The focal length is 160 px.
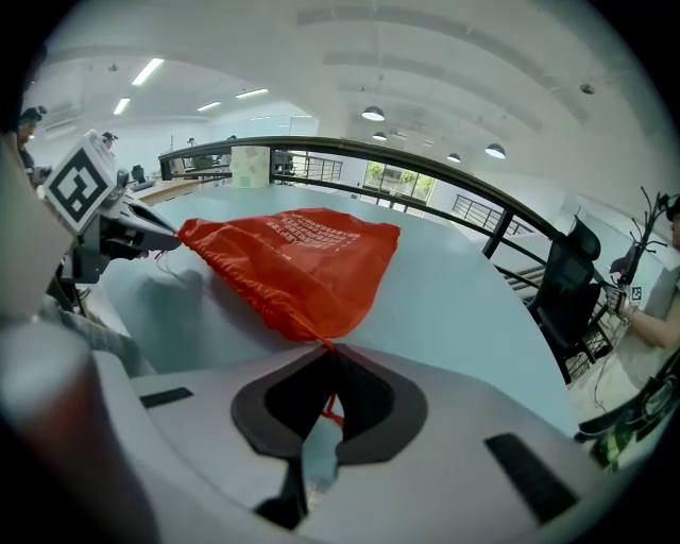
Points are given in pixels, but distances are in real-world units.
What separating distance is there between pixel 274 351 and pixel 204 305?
0.330 feet

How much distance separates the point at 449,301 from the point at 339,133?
6.70m

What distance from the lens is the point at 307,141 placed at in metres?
0.68

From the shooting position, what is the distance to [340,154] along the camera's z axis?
27.49 inches

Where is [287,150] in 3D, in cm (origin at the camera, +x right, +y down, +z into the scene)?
(-27.9, -63.8, 74.1)

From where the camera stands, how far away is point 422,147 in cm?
447.3

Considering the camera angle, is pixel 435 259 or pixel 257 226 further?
pixel 435 259

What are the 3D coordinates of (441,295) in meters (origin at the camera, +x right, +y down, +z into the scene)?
(0.166, 0.047, 0.229)

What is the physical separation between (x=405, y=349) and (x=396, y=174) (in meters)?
6.62

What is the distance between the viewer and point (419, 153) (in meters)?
4.74

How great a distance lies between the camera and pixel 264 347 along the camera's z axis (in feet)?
0.42

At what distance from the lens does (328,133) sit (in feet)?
14.62

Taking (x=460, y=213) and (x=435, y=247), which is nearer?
(x=435, y=247)

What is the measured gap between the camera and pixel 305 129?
4.04 meters

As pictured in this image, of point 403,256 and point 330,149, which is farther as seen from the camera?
point 330,149

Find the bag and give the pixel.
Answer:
[291,266]

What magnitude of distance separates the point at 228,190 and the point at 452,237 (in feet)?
2.98

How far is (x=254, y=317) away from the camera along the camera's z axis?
0.15 m
